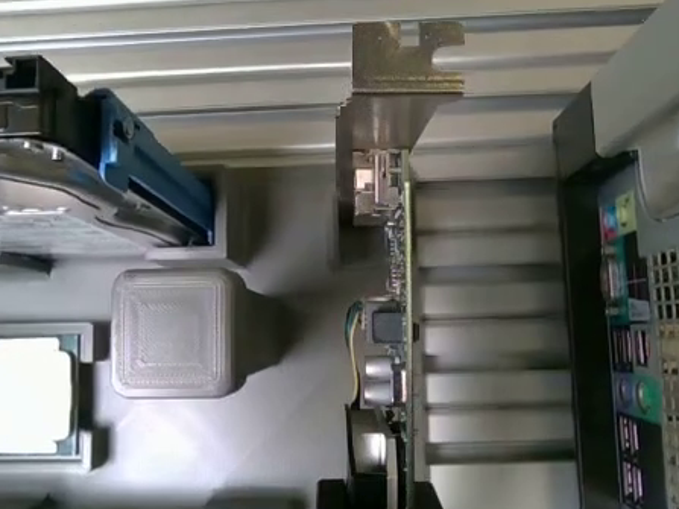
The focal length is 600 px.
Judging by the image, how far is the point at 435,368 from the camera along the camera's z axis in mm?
271

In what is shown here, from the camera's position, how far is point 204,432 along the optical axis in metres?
0.264

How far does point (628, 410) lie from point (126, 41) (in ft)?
0.929

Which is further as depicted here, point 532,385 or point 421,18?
point 421,18

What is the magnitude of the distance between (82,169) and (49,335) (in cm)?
14.5

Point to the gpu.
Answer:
(388, 281)

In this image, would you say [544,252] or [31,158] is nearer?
[31,158]

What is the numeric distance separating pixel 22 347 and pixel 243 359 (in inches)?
6.68

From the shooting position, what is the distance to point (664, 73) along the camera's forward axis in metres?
0.175

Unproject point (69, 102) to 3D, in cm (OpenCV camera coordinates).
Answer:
(-6.3, -3.5, 13.8)

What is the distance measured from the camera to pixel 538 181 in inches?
10.89

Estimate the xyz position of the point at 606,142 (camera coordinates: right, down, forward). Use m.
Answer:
(0.095, -0.040, 0.215)

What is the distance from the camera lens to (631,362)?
0.230m

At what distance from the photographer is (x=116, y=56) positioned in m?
0.296

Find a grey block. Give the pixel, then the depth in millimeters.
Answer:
[178,333], 130 millimeters

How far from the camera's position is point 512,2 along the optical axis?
29.0cm

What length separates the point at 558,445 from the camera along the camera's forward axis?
0.263 m

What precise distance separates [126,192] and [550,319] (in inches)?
7.52
